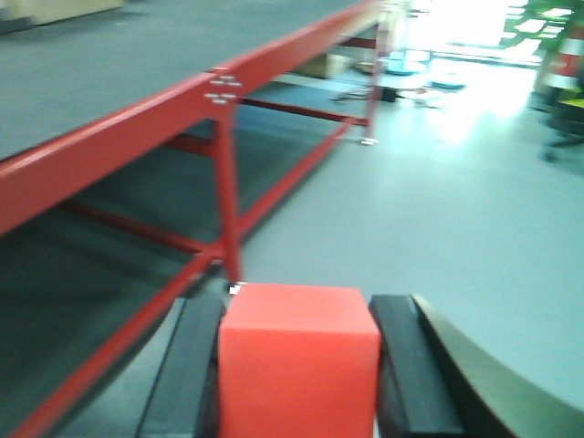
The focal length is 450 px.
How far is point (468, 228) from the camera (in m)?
1.988
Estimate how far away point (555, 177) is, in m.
2.270
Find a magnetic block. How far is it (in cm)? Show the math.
Position in the image: (298, 346)
Opposite edges: (219, 360), (378, 360)
Size in pixels = 378 - 219 = 159 px
Actual size ≈ 3.5 cm
Distance from the camera = focal length · actual size / size in pixels = 450 · 3.5 / 159 = 9.9 cm
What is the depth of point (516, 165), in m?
2.394
